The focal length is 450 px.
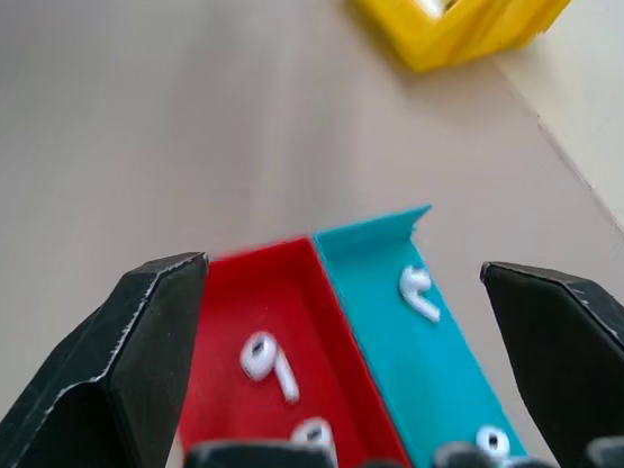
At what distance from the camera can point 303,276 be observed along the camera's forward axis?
0.190 meters

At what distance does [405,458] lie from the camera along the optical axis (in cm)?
15.9

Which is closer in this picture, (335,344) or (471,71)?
(335,344)

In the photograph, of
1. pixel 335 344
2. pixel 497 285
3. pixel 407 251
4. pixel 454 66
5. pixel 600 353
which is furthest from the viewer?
pixel 454 66

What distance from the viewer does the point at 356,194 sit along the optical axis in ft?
0.840

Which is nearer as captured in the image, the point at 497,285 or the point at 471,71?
the point at 497,285

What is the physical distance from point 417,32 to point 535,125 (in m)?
0.122

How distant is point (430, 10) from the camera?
1.087 feet

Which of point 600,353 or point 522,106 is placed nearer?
point 600,353

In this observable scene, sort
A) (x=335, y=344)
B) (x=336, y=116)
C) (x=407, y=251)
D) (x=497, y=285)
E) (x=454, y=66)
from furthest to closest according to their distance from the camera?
(x=454, y=66) > (x=336, y=116) > (x=407, y=251) > (x=335, y=344) > (x=497, y=285)

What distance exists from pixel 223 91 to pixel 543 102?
258 millimetres

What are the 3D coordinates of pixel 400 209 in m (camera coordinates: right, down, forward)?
(0.052, -0.014, 0.258)

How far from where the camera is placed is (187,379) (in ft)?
0.278

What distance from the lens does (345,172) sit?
0.262 m

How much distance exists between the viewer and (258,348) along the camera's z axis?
0.587 ft

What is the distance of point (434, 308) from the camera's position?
21.3 cm

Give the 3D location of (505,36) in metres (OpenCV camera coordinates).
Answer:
(0.146, -0.149, 0.333)

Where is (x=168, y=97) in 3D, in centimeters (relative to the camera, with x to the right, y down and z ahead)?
(-8.2, -7.8, 25.4)

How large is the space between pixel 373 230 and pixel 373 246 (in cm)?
1.8

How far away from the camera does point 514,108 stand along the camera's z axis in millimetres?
343

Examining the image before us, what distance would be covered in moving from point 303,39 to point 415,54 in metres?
0.079

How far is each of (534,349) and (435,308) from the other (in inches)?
5.27
